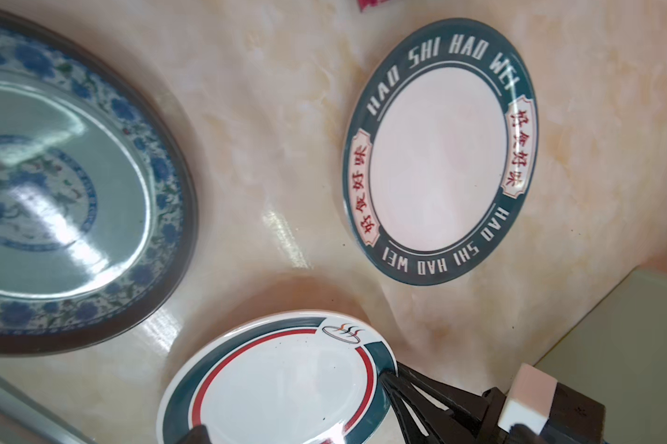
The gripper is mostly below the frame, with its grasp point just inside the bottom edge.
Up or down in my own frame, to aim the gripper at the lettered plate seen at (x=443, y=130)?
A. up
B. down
A
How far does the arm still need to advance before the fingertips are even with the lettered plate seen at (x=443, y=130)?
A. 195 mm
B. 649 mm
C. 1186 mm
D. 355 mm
A
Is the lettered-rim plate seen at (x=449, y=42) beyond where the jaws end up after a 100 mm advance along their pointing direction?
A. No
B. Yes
B
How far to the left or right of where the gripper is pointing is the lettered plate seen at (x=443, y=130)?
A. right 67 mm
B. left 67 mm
A
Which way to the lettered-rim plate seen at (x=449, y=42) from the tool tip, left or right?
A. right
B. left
A
